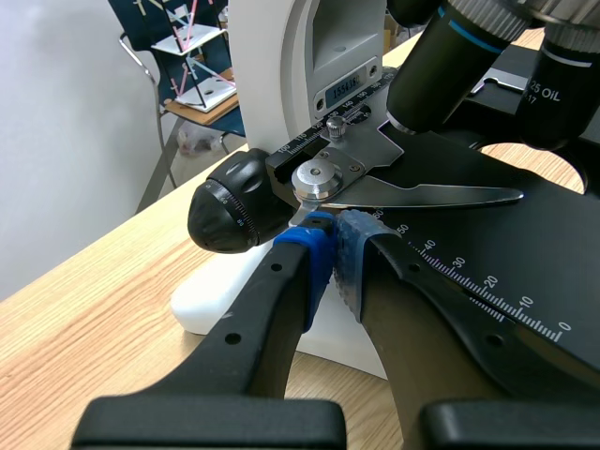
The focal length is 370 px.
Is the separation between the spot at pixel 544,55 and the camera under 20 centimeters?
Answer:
Yes
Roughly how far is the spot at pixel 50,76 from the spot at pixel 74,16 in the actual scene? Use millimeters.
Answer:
It's about 221 millimeters.
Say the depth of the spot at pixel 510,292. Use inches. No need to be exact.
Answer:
Around 4 inches.
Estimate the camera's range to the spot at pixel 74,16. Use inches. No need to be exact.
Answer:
The spot at pixel 74,16 sits about 44 inches away.
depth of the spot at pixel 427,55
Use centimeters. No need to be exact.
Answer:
Approximately 10 centimeters.
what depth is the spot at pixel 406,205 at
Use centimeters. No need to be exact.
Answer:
The camera is 12 centimeters from the spot at pixel 406,205.
